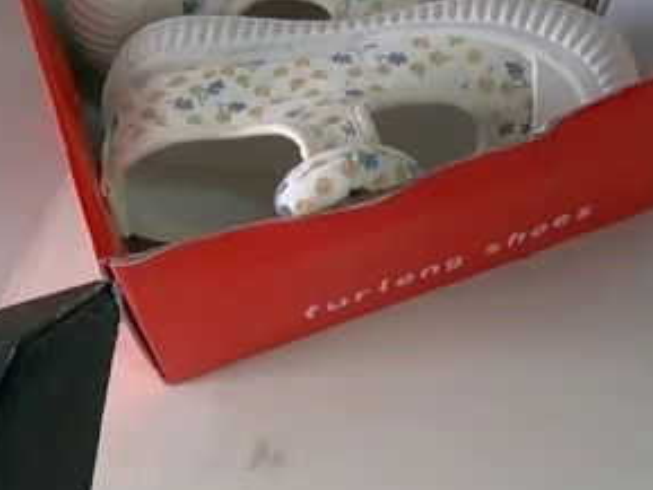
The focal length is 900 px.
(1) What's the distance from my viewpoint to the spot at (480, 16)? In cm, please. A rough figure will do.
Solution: Around 24 centimetres.
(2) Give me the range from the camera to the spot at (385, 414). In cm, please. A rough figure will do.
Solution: It's roughly 26 centimetres from the lens.
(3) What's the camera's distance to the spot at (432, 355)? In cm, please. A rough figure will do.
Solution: It's 27 centimetres away.
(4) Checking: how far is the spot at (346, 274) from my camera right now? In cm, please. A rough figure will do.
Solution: About 24 centimetres from the camera.
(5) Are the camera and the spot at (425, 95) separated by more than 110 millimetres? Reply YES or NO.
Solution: YES
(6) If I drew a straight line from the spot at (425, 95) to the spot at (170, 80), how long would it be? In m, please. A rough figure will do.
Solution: Roughly 0.07 metres.
